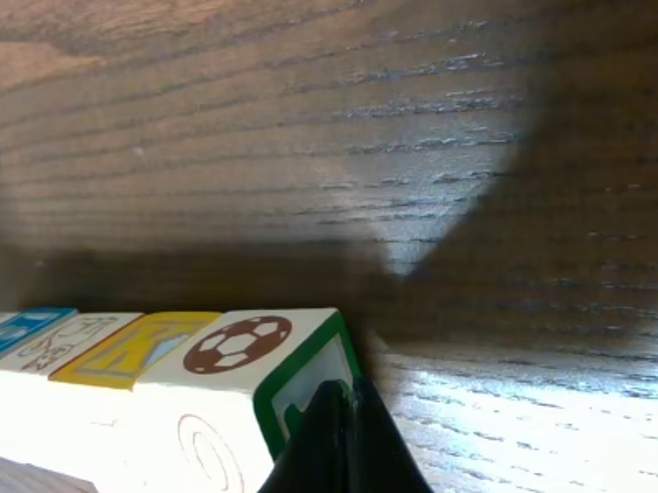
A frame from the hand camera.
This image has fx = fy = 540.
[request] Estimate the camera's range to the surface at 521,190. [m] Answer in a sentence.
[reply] It's about 0.081 metres away.
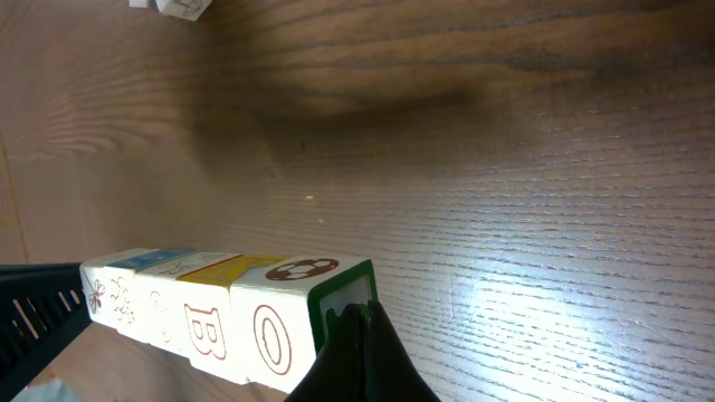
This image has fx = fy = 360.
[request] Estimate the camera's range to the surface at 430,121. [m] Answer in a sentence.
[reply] It's about 0.187 metres away.
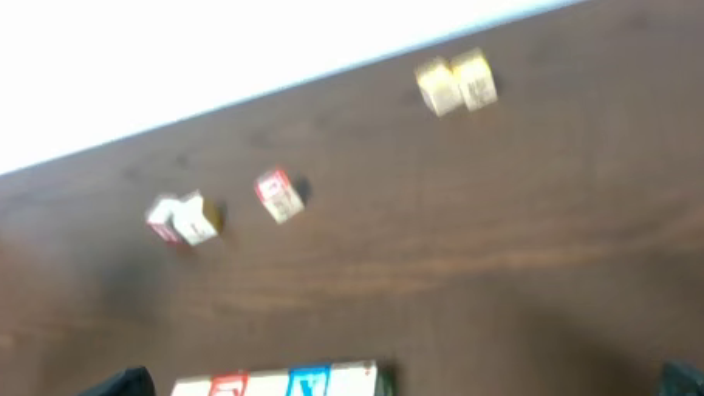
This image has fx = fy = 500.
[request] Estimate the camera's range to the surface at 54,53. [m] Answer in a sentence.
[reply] It's about 0.688 metres away.
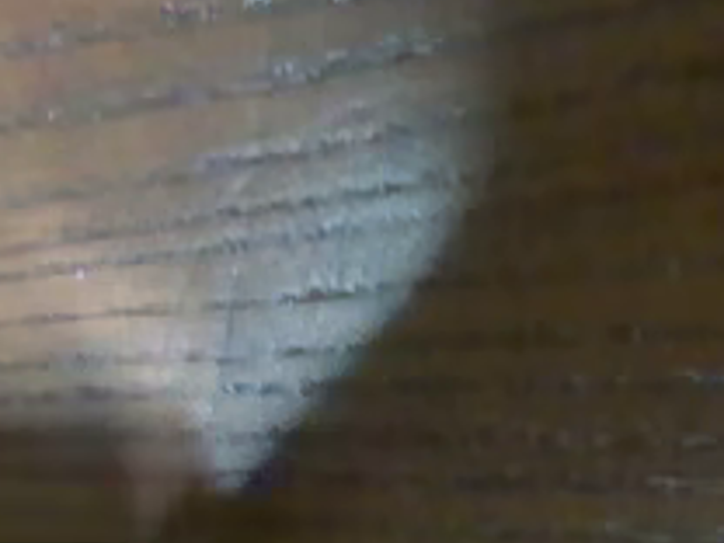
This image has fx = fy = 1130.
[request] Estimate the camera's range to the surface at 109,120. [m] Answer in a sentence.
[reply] It's about 0.085 metres away.
